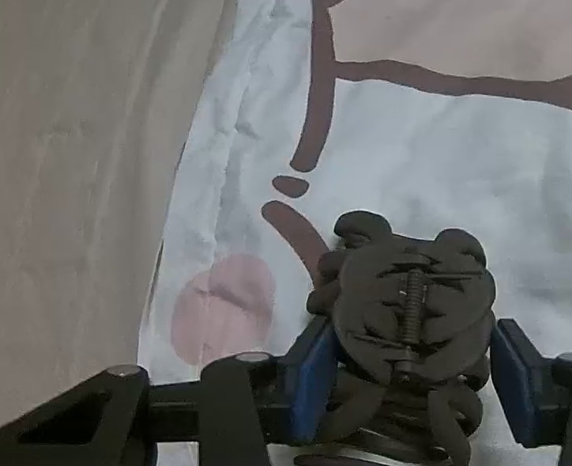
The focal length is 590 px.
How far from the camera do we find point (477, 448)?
0.178 meters

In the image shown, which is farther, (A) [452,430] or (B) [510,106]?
(B) [510,106]

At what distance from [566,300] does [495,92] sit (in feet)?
0.327

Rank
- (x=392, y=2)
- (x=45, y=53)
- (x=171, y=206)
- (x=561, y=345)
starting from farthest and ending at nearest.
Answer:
(x=45, y=53)
(x=392, y=2)
(x=171, y=206)
(x=561, y=345)

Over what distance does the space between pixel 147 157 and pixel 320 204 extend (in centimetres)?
13.5

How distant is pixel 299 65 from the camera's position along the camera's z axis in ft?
0.926

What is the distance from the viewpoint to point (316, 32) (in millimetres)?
291

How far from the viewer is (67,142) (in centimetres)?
37.2

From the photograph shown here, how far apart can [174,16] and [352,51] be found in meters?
0.163

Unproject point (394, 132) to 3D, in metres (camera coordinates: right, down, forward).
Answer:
(0.047, -0.044, 0.253)

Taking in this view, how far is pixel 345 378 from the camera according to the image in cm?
15.3

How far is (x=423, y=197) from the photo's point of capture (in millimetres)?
233

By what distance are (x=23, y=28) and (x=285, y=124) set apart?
0.340 metres

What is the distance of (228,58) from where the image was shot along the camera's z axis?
0.293m

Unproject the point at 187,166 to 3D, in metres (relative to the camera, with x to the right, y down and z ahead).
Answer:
(-0.045, -0.029, 0.266)

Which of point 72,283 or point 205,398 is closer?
point 205,398

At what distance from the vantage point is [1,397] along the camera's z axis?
1.011ft

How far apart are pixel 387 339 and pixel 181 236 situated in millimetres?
126

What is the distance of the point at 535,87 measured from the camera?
23.4 cm

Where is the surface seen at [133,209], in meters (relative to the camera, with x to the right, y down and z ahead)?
(-0.085, -0.012, 0.319)

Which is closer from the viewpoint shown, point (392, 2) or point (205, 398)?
point (205, 398)

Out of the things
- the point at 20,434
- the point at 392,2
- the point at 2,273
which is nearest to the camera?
the point at 20,434
